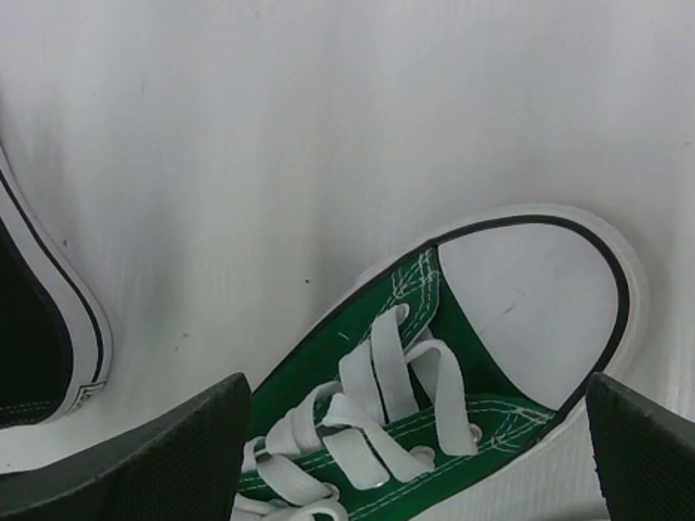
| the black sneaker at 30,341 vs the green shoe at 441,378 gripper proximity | The green shoe |
